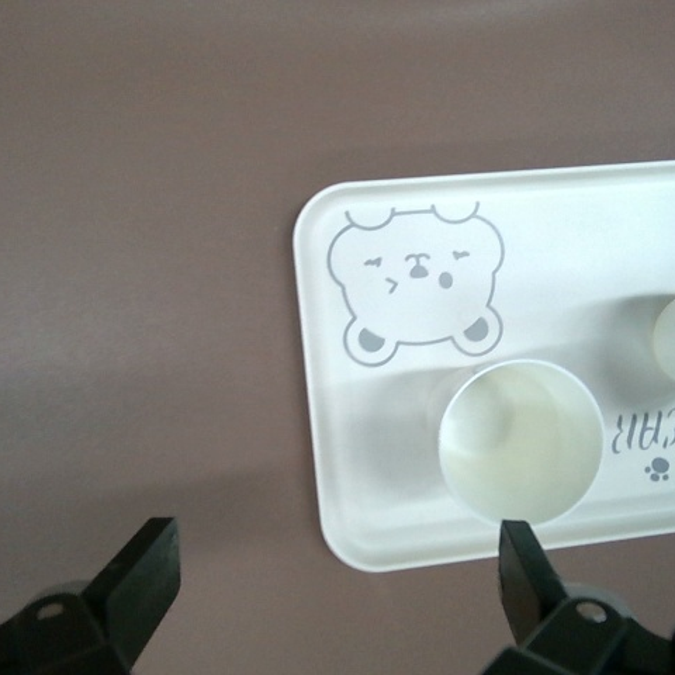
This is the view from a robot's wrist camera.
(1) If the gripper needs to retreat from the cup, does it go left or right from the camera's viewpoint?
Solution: Left
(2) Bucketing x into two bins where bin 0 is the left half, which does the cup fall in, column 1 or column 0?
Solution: Column 1
